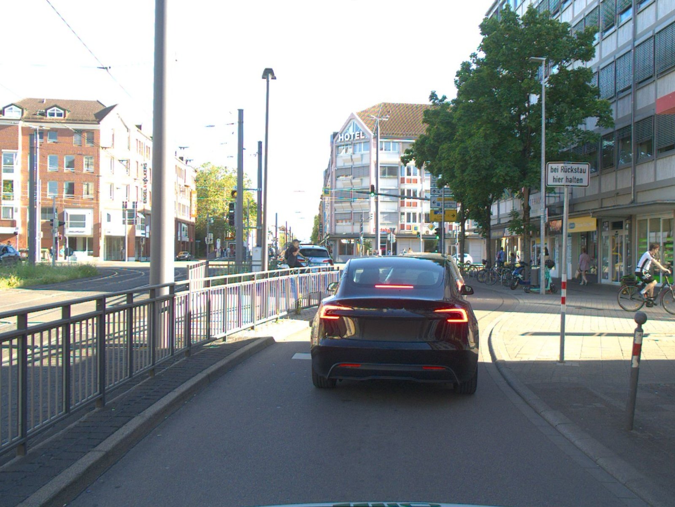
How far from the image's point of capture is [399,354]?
6.85 meters

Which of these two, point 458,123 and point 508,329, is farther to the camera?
point 458,123

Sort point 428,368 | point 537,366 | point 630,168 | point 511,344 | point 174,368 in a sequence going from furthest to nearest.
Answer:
point 630,168
point 511,344
point 537,366
point 174,368
point 428,368

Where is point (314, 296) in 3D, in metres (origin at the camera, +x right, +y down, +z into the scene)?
(-0.51, 0.93, 15.38)

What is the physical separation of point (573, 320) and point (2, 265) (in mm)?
28203

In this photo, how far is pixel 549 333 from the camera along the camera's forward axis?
12611 mm

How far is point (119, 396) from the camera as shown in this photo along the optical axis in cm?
648

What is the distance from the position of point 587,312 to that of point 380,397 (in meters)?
12.1

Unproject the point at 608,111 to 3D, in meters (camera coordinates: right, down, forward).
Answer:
(10.79, -5.38, 26.87)

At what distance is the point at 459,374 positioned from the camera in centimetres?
671

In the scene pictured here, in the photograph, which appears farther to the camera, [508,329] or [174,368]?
[508,329]

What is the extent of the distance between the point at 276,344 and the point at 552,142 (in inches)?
745

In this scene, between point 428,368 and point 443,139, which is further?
point 443,139

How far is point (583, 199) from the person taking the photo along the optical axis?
34.8 meters

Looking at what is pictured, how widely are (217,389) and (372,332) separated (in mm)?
1893

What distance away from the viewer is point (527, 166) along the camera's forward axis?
94.6 ft

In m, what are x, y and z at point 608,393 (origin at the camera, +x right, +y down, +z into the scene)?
(2.91, 1.43, 7.28)

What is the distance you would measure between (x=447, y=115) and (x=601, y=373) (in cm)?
2936

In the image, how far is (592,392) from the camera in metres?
7.31

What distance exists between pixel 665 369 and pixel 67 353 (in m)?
7.13

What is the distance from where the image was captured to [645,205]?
2470cm

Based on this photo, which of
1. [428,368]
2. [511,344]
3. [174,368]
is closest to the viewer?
[428,368]

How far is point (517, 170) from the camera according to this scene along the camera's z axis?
90.2ft
